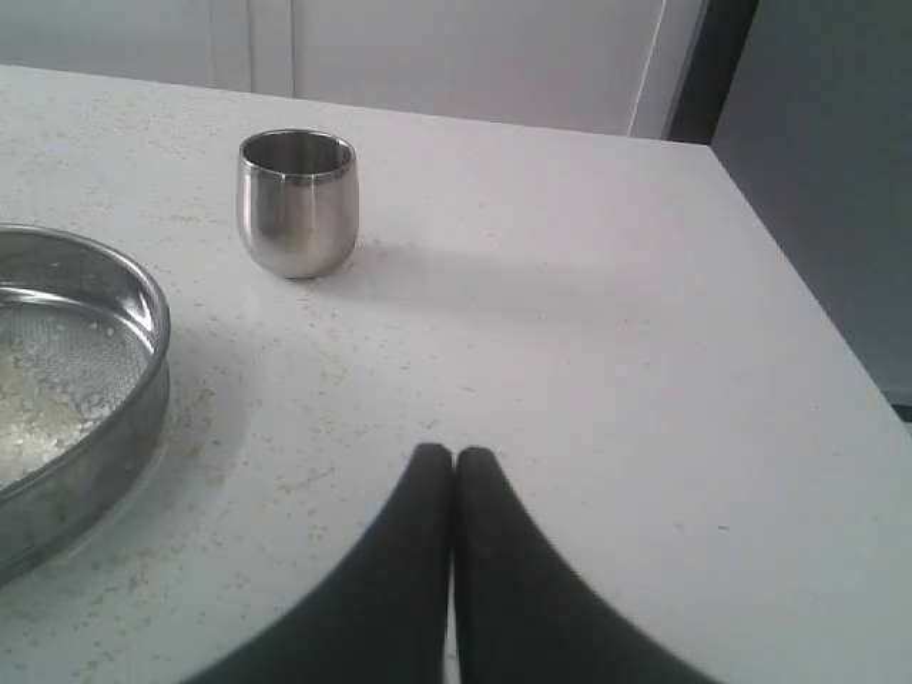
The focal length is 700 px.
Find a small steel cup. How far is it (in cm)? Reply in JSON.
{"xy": [297, 200], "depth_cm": 41.0}
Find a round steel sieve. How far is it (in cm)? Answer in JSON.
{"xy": [64, 401], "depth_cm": 34.4}
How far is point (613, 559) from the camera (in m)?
0.305
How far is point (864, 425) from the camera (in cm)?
38.8
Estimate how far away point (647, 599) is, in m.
0.291
